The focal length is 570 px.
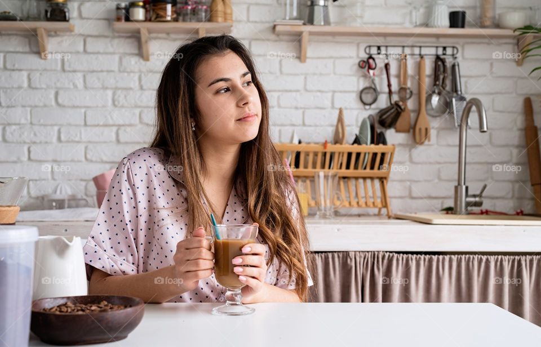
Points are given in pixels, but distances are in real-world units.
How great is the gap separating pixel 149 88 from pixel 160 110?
1.29 m

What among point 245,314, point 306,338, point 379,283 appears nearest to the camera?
point 306,338

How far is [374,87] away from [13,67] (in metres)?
1.86

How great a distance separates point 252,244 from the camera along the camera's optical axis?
45.4 inches

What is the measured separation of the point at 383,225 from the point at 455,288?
1.27 feet

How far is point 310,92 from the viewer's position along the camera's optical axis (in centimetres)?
298

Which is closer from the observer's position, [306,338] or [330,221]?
[306,338]

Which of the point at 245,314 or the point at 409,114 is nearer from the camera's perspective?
the point at 245,314

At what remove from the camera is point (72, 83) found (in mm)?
2910

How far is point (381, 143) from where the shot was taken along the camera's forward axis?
289cm

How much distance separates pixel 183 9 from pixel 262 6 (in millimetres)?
414

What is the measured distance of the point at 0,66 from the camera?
2.88m

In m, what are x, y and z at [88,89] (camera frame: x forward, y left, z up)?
(2.91, 0.94, 0.43)

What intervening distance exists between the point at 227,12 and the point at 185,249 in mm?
1941

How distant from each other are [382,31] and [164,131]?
1.56 meters

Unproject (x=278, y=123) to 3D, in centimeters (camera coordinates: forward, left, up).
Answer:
(296, -4, 26)

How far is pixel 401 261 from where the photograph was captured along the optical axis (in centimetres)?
230

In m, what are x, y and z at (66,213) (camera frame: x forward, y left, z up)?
(2.49, 0.90, -0.18)

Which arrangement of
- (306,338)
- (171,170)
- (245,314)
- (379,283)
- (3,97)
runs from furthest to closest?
1. (3,97)
2. (379,283)
3. (171,170)
4. (245,314)
5. (306,338)

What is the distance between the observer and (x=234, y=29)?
2949mm

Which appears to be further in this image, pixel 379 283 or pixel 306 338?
pixel 379 283

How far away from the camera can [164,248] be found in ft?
4.95

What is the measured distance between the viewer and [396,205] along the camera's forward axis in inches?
118
